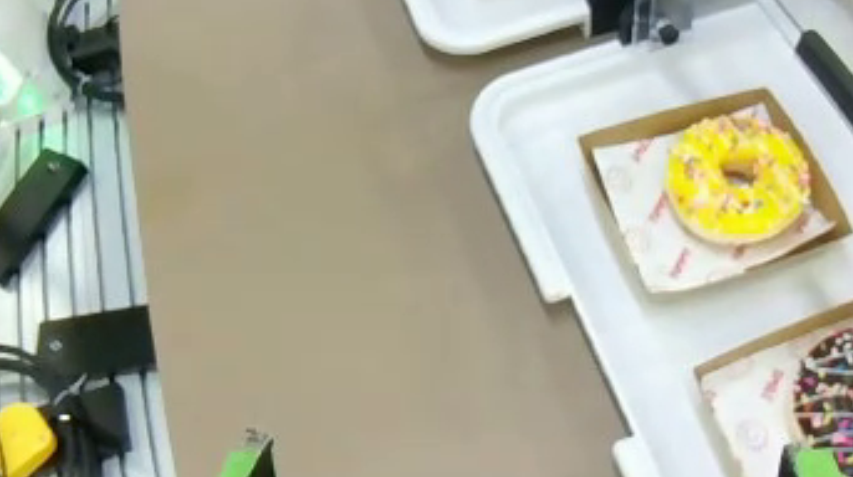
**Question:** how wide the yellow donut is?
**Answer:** 9.2 cm

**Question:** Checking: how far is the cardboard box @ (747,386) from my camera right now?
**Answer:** 50.3 cm

